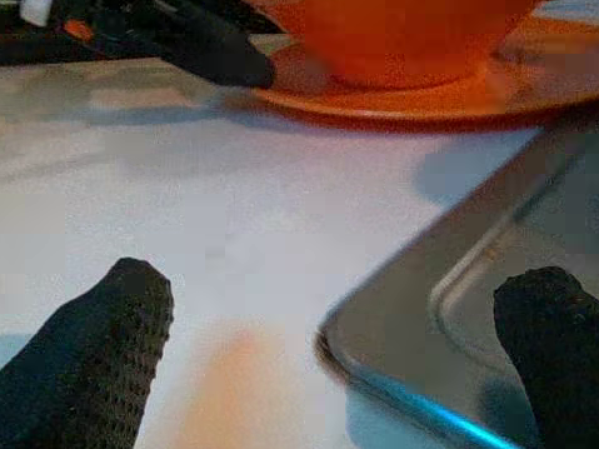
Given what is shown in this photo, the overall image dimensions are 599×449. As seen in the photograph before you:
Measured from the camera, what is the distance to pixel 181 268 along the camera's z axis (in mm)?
161

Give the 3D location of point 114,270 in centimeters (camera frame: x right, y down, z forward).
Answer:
(-3.3, 0.8, 8.9)

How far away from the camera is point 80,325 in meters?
0.07

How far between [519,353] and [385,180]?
0.11 meters

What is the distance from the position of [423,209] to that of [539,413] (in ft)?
0.31

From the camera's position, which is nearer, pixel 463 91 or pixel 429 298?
pixel 429 298

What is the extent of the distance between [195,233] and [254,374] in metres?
0.07

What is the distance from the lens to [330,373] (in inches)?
4.60

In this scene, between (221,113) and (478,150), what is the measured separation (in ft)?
0.46

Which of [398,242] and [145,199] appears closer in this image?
[398,242]

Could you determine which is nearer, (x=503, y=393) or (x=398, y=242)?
(x=503, y=393)

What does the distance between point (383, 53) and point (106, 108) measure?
0.18m

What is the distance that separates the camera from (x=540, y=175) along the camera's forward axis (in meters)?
0.18

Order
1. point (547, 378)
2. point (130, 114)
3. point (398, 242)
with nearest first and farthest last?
point (547, 378) < point (398, 242) < point (130, 114)

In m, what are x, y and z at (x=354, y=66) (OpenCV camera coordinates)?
(0.028, -0.081, 0.258)

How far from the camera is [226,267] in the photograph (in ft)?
0.52

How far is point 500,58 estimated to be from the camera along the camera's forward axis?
29.9 cm

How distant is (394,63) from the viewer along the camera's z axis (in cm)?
24.9

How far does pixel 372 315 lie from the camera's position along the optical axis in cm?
12.5

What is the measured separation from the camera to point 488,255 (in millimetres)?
141

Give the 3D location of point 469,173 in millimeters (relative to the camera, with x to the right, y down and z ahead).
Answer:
(64, -20, 189)

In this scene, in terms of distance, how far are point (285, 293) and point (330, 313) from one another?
1.6cm

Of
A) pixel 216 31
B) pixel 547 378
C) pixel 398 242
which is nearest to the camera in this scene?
pixel 547 378
